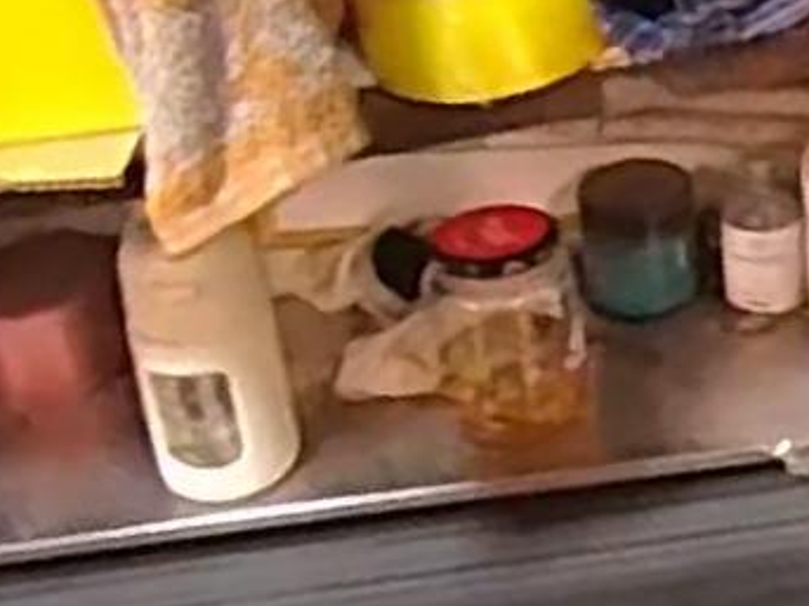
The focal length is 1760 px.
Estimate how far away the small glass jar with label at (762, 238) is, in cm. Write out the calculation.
Edge pixels: (758, 160), (765, 318)
True size ≈ 9.8 cm
Size in pixels = sqrt((765 - 758)^2 + (318 - 160)^2) = 158 px
Distance = focal length * true size / size in pixels = 1760 * 9.8 / 158 = 109.2 cm
